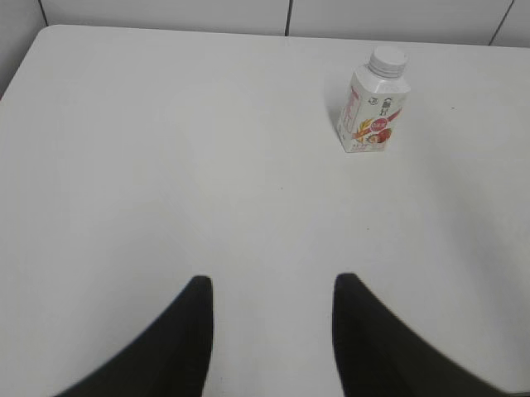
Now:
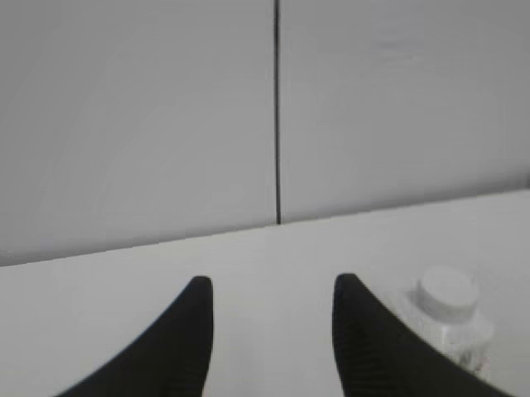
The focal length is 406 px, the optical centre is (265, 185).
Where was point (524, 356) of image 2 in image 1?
[454, 155]
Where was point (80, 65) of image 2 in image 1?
out of view
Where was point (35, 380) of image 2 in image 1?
[153, 95]
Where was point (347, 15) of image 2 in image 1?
out of view
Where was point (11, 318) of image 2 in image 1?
[133, 62]
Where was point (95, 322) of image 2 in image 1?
[190, 77]
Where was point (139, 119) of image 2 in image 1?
out of view
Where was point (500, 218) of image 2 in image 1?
[484, 90]
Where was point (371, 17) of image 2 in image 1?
out of view
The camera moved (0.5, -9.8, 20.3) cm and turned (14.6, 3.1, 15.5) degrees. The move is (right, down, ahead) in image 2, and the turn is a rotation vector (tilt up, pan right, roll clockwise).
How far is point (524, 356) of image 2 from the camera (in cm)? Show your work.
Match in image 1: (454, 155)
Lens distortion: small
Without the rotation = (454, 155) rotated by (-14.6, -3.1, -15.5) degrees = (427, 212)
Parallax in y = 212 − 356 = -144 px
Pixels from centre = 212 − 185 = 27 px
Depth = (focal length × move down − pixels from centre × move ahead) ÷ parallax = (406 × (-9.8) − 27 × 20.3) ÷ (-144) = (-3978.8 − 548.1) ÷ (-144) = -4526.9 ÷ (-144) = 31.4 cm
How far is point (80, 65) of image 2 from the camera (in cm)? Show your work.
Match in image 1: out of view, so can't triangulate
Depth ≈ 41.1 cm
